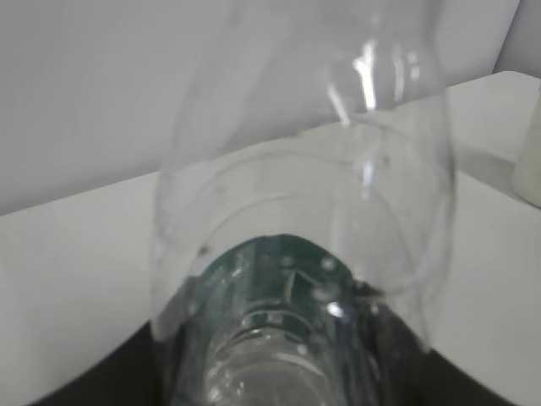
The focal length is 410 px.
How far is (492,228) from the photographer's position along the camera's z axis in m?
0.293

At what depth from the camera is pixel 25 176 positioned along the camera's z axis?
0.236 metres

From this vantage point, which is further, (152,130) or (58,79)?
(152,130)

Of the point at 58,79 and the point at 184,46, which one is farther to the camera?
the point at 184,46

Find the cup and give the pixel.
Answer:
(531, 161)

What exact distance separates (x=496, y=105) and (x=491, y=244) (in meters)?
0.348

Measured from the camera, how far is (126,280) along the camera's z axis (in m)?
0.207

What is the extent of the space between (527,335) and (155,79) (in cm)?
25.2

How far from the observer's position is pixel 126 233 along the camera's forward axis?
237 mm

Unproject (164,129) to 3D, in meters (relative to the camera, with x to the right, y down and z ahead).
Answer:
(-0.073, -0.041, 0.288)

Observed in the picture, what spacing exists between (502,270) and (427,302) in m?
0.066

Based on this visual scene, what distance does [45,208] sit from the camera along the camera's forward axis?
246 millimetres

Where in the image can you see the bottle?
(304, 170)

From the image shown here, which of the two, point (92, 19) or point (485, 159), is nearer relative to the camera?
point (92, 19)

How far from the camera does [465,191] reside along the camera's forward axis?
13.20 inches

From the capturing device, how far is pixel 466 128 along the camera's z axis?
0.464 meters

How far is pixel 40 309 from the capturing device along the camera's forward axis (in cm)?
18.6

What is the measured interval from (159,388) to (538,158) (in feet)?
1.140

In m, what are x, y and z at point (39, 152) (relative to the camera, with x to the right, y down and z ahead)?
(-0.129, -0.020, 0.235)
